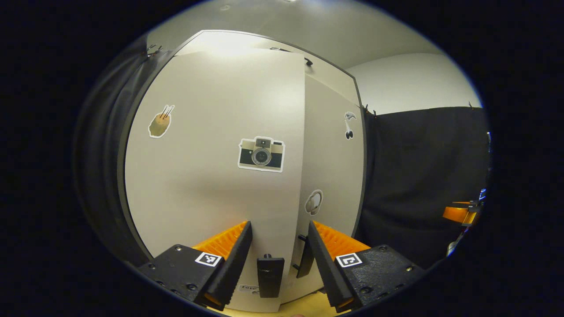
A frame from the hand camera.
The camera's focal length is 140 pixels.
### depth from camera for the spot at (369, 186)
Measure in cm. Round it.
100 centimeters

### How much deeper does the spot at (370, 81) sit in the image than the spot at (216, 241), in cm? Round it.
143 centimeters

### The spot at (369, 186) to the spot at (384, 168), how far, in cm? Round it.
21 centimeters

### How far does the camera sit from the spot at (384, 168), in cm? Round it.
92 centimeters

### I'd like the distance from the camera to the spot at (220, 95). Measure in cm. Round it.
13 centimeters

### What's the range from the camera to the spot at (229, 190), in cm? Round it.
13 centimeters

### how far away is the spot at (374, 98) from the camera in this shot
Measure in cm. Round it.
184 centimeters

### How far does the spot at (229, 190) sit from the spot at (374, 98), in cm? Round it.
269 centimeters

